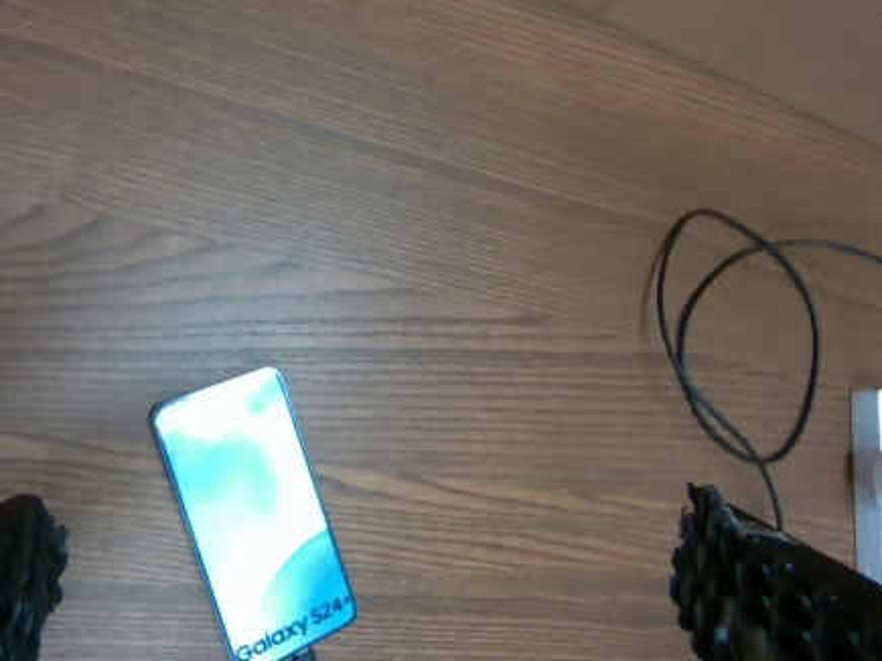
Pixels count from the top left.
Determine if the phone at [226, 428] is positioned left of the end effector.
yes

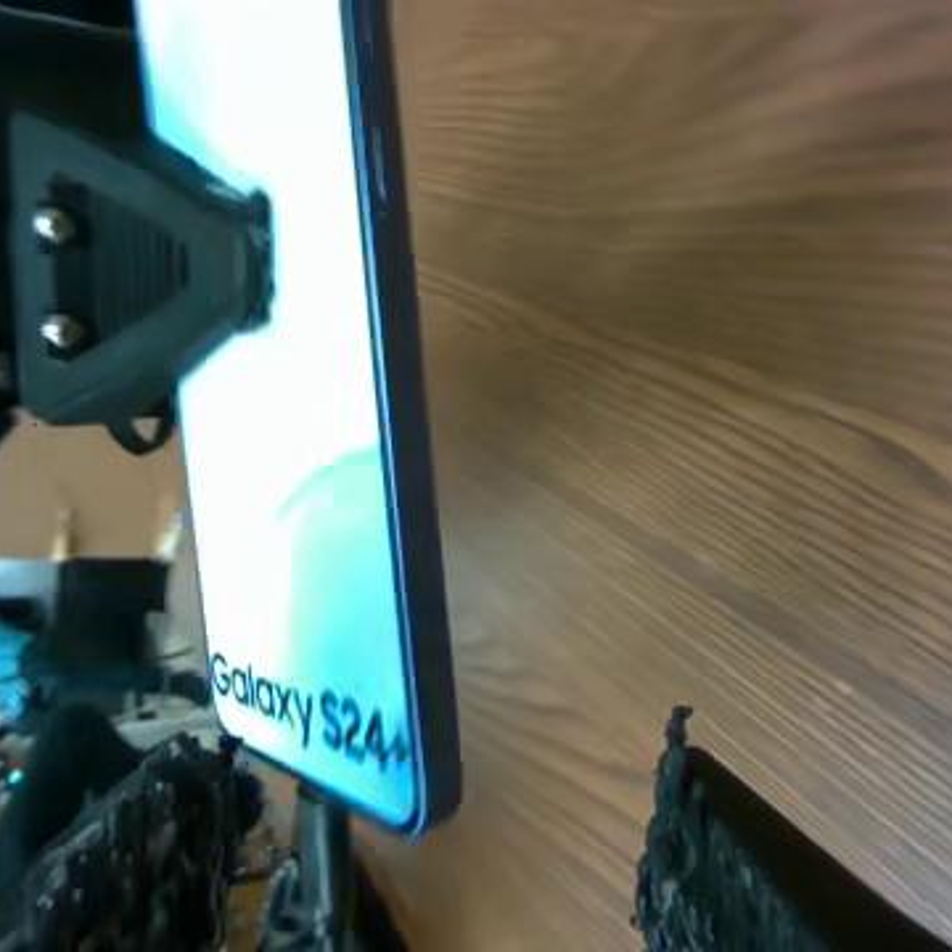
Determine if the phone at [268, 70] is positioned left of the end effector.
yes

